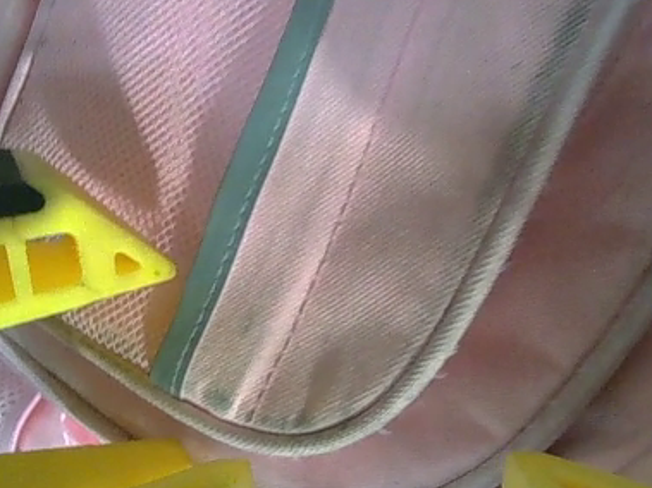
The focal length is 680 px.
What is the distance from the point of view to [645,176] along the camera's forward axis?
0.134 metres

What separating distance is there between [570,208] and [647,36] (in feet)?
0.128

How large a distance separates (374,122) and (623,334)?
65 millimetres

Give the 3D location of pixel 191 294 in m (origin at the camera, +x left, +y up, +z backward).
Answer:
(0.029, -0.011, -0.150)

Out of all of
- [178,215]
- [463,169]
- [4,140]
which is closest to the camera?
[463,169]

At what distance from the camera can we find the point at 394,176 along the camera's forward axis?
0.135 m

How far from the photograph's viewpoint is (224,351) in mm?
147

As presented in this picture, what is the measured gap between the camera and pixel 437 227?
0.438ft

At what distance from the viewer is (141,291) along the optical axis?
160 millimetres

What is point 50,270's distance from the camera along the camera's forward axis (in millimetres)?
130

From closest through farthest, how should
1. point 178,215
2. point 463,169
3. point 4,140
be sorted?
1. point 463,169
2. point 178,215
3. point 4,140

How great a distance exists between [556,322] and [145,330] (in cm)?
9.2

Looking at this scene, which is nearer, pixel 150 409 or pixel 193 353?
pixel 193 353

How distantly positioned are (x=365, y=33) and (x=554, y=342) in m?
0.074

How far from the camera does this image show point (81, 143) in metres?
0.171

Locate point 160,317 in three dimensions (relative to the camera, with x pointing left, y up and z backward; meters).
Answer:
(0.038, -0.017, -0.158)

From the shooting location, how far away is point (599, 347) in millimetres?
134

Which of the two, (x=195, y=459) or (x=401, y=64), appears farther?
(x=195, y=459)

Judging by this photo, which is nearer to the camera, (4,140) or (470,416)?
(470,416)

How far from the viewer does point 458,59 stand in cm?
13.0

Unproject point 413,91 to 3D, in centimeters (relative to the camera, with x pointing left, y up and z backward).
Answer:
(-1.7, 3.0, -13.3)

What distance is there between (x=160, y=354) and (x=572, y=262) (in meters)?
0.092
